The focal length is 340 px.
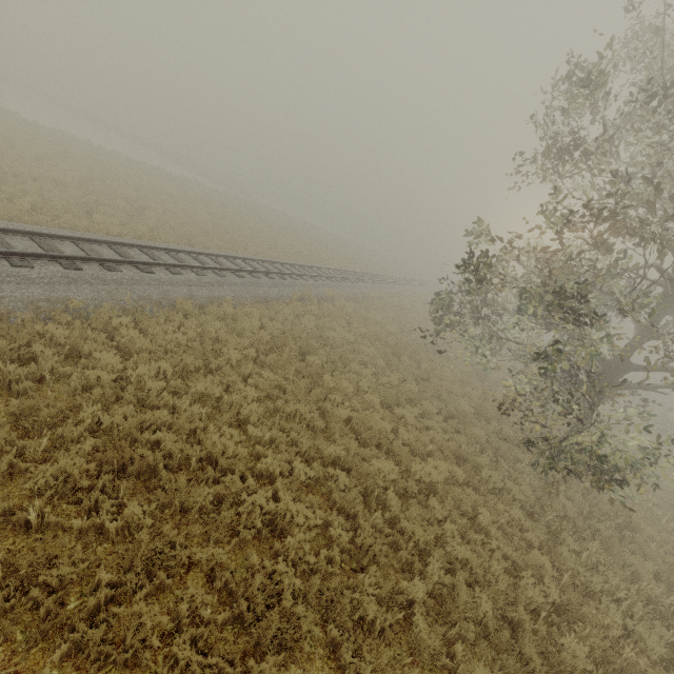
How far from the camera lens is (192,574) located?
468 cm

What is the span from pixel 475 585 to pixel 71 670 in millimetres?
6454

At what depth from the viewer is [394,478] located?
25.3ft

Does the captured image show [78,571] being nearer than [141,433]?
Yes

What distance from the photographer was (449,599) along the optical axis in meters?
5.62

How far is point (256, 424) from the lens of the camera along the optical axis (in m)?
7.62

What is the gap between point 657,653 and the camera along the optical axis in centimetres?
636

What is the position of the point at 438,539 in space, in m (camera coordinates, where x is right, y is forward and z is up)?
(2.15, 7.14, -4.30)

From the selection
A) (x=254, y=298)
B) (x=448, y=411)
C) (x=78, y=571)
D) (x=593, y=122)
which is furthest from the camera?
(x=254, y=298)

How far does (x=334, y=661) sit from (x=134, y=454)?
13.6ft

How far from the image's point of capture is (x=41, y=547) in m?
4.23

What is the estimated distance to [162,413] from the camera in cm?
637

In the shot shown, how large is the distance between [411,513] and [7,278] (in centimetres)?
1034

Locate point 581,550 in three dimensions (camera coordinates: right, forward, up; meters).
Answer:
(5.95, 8.20, -5.19)

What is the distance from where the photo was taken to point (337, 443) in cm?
811

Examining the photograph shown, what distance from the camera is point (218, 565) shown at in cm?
493

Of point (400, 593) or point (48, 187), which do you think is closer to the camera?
point (400, 593)

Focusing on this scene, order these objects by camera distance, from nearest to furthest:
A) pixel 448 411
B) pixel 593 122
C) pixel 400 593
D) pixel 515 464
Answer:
1. pixel 400 593
2. pixel 593 122
3. pixel 515 464
4. pixel 448 411

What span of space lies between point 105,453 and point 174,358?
3.15 meters

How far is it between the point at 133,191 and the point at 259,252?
8.58 meters

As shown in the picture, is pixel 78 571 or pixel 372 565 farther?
pixel 372 565
